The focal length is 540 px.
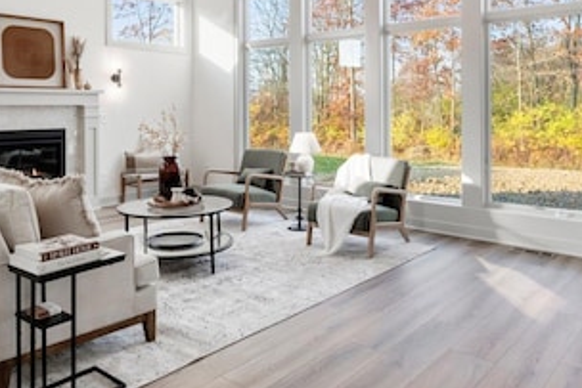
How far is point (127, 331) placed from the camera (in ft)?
10.5

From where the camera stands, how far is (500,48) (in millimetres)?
5182

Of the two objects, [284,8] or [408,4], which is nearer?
[408,4]

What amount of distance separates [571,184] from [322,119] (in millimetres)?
2793

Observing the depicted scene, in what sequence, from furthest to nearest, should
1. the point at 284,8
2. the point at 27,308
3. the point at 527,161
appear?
the point at 284,8 > the point at 527,161 > the point at 27,308

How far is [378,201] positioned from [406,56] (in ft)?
5.73

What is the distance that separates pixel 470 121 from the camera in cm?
533

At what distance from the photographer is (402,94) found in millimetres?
5871

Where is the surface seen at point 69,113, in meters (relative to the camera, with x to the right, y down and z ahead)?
(-2.73, -1.01, 6.45)

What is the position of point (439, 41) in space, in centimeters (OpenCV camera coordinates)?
(153, -161, 554)

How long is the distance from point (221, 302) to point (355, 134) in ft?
10.7

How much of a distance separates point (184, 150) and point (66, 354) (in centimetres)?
512

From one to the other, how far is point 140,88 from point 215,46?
122cm

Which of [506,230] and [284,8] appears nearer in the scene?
[506,230]

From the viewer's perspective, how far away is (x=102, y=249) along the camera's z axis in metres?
2.60

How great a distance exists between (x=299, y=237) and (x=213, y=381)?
110 inches

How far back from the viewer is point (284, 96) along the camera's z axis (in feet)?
22.9

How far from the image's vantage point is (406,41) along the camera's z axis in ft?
18.9

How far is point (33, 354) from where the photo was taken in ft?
7.66

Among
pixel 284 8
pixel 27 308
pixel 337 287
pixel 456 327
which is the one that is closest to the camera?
pixel 27 308

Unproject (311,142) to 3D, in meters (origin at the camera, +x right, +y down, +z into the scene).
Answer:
(0.21, -0.59, 5.83)

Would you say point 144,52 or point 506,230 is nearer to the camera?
point 506,230

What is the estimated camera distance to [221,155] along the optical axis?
7563 millimetres
